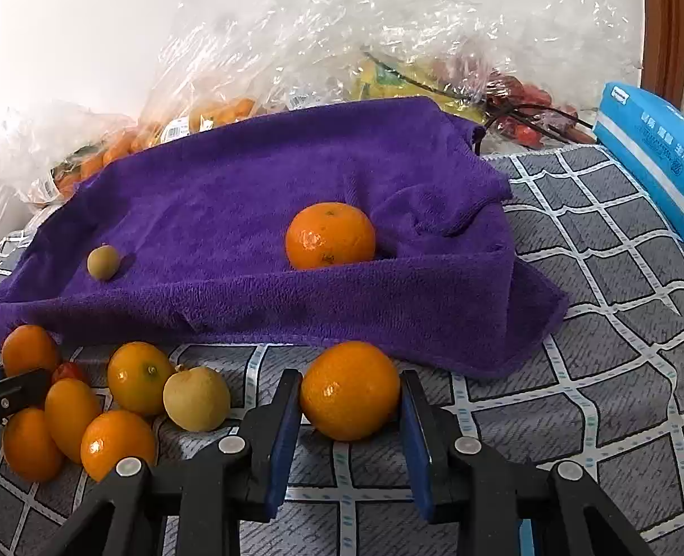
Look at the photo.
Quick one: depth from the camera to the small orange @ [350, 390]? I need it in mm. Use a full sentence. The small orange @ [350, 390] lies at roughly 100 mm from the camera.
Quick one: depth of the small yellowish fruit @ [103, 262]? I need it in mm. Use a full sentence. The small yellowish fruit @ [103, 262] lies at roughly 198 mm from the camera.
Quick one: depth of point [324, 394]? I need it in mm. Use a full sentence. Point [324, 394] lies at roughly 101 mm from the camera.
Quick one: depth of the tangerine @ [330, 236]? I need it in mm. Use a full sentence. The tangerine @ [330, 236] lies at roughly 152 mm from the camera.
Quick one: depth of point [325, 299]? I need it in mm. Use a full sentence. Point [325, 299] lies at roughly 131 mm from the camera.
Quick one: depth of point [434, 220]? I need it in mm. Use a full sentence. Point [434, 220] lies at roughly 178 mm from the camera.
